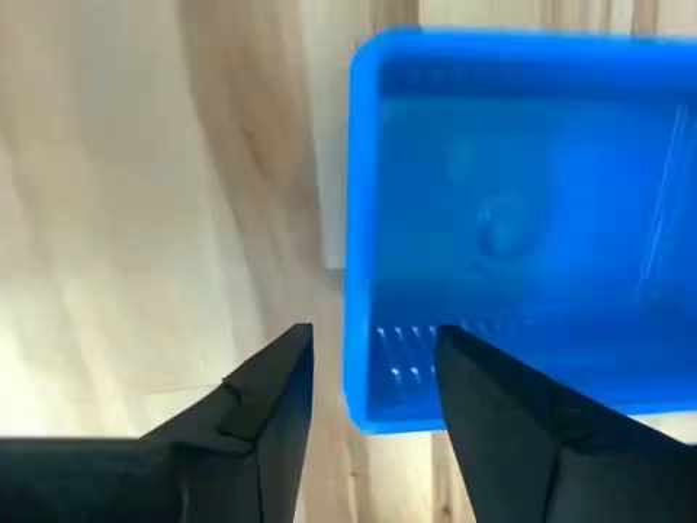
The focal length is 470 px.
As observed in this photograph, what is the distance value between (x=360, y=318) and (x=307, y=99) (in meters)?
0.093

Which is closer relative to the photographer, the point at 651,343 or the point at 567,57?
the point at 567,57

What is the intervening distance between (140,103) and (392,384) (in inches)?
5.44

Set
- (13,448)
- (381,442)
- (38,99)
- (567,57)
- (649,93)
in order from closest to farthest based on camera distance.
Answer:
(13,448) → (567,57) → (38,99) → (649,93) → (381,442)

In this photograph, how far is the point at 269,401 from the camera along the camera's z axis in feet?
0.222

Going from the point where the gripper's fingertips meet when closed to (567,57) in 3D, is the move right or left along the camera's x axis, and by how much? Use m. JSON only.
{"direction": "right", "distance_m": 0.054}

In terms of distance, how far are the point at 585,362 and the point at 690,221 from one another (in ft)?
0.254

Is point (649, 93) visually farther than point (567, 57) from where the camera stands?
Yes

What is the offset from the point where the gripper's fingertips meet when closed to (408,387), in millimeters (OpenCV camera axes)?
(14, 26, 61)

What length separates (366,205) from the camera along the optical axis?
0.414 feet

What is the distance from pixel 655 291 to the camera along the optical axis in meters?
0.220

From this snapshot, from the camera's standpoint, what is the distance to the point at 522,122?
192 millimetres

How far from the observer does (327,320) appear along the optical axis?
0.697 ft

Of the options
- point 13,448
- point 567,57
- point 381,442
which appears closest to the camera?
point 13,448

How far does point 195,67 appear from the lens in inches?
6.71

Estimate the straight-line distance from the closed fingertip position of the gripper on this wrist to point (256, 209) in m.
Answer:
0.102

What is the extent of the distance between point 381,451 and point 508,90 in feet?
0.589

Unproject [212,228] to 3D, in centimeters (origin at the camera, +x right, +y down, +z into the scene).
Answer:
(-5.5, -1.3, 19.0)

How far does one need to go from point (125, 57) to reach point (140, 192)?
0.159ft

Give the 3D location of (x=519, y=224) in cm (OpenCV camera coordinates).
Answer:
(7.4, -1.6, 20.7)

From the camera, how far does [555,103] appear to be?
19.2 cm

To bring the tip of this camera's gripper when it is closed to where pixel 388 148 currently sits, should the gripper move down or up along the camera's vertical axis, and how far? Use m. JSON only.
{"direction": "up", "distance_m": 0.065}

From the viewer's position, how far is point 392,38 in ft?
0.374

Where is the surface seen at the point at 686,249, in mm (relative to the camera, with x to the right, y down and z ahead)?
(147, -5, 205)

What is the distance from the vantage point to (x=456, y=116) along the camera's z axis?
18.8 centimetres

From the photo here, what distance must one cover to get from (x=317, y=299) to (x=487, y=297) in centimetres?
7.7

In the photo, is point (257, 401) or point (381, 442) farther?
point (381, 442)
